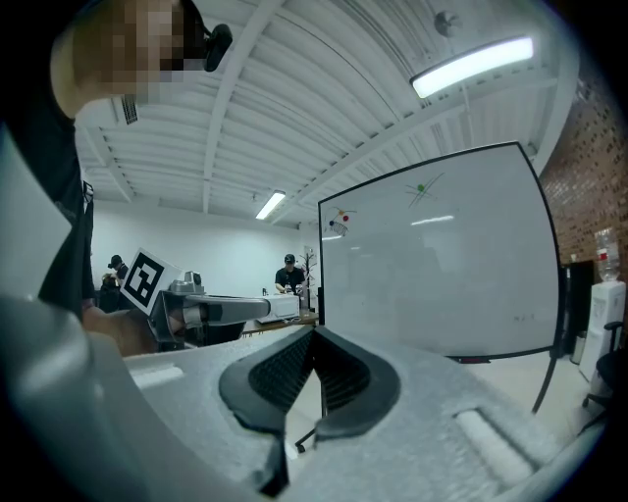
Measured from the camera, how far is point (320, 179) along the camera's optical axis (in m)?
2.389

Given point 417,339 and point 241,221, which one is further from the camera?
point 241,221

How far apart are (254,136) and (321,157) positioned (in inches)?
38.31

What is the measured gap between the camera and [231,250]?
3.282 meters

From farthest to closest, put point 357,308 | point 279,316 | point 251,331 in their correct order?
point 279,316
point 251,331
point 357,308

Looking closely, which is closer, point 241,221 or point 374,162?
point 374,162

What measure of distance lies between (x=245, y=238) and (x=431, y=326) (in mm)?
3842

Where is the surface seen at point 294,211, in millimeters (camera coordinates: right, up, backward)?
(-527, 1073, -3784)

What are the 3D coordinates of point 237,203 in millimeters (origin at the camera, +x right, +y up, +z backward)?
(-1790, 1137, -3136)

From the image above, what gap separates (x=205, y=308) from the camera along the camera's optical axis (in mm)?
155

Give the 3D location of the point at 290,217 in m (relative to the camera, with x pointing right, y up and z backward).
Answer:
(-0.691, 1.009, -4.166)

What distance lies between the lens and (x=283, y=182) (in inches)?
101.41

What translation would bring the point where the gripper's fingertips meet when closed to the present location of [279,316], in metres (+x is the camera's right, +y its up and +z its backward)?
(-0.371, -0.623, -1.367)

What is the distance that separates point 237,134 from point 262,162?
578mm

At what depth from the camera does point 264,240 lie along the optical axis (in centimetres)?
383.2

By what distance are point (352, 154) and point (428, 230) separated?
6.062 feet

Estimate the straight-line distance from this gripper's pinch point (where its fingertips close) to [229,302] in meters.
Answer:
0.118

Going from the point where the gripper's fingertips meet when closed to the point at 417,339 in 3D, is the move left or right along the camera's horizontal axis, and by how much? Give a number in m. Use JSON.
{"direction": "right", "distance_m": 0.450}

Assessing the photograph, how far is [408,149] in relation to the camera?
1.695 metres

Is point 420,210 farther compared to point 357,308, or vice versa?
point 357,308

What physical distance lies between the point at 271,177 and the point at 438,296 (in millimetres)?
2738

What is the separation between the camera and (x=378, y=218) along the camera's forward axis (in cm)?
70.4

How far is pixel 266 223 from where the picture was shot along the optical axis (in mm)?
3954

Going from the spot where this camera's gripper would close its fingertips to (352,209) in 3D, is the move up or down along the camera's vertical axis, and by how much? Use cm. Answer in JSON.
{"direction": "up", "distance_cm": 29.6}

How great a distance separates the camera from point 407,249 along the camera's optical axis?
598 mm

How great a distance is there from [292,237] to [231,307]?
167.89 inches

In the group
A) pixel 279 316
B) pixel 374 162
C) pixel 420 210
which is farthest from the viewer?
pixel 374 162
